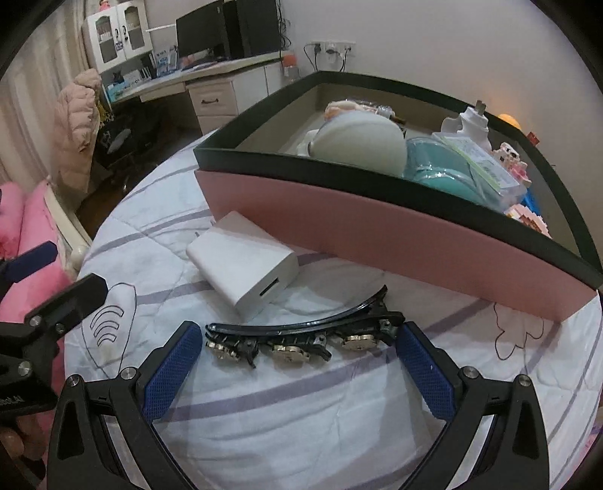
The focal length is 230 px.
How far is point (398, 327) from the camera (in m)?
0.098
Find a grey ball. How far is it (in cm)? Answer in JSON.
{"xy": [358, 140], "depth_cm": 8.5}
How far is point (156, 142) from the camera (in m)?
1.526
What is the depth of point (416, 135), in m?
0.211
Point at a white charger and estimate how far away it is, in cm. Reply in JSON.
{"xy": [243, 262], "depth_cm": 10.7}
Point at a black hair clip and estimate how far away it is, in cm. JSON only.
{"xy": [302, 336], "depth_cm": 9.8}
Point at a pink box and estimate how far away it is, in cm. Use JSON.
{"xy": [377, 222], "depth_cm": 10.0}
